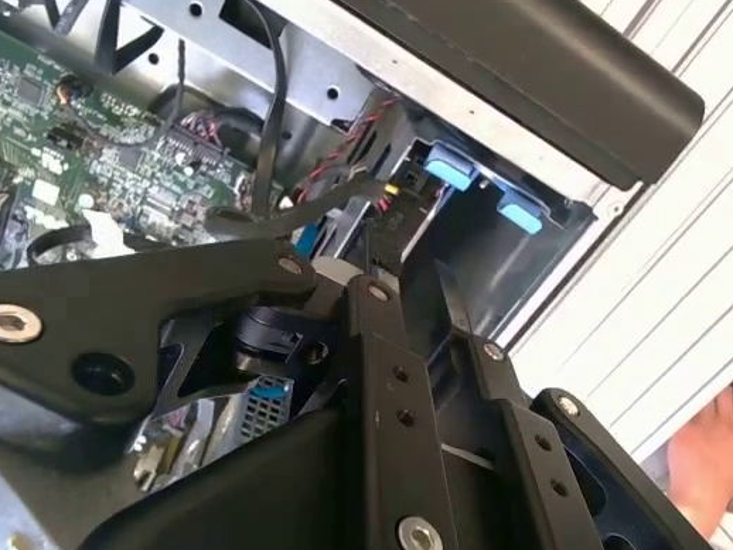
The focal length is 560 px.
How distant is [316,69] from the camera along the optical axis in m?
0.233

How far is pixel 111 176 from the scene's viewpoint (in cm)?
33.1

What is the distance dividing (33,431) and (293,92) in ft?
0.646

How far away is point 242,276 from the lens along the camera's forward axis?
10.2 cm

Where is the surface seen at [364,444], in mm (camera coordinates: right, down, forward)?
(0, 23, 74)

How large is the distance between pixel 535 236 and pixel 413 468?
0.176m

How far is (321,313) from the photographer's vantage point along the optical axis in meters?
0.111

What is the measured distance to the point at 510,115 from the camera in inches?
6.83

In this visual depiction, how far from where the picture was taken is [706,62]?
0.331 metres

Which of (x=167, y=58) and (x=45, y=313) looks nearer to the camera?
(x=45, y=313)

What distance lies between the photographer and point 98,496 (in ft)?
0.216

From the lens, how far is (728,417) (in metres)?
0.633

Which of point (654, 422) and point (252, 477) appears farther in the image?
point (654, 422)

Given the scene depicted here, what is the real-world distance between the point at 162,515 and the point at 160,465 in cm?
39.4

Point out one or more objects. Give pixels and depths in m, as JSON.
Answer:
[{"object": "case", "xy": [525, 43], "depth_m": 0.162}, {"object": "desk", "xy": [723, 241], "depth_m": 0.382}]

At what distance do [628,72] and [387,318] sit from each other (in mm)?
117

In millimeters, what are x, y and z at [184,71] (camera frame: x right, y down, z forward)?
(-101, -113, 317)

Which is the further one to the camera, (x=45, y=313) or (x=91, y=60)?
(x=91, y=60)
